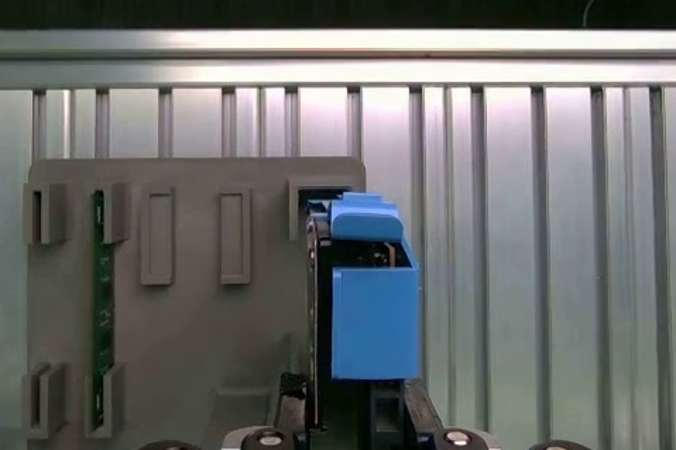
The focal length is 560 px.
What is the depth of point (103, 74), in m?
0.348
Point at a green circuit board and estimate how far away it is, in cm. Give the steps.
Position in the image: (102, 251)
Edge pixels: (102, 423), (103, 194)
Size in pixels = √((103 − 102)² + (423 − 194)²) = 229 px
Real size ≈ 13.2 cm
Depth = focal length × real size ÷ size in pixels = 560 × 13.2 ÷ 229 = 32.3 cm
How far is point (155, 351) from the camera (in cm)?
33.6
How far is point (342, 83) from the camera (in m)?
0.354
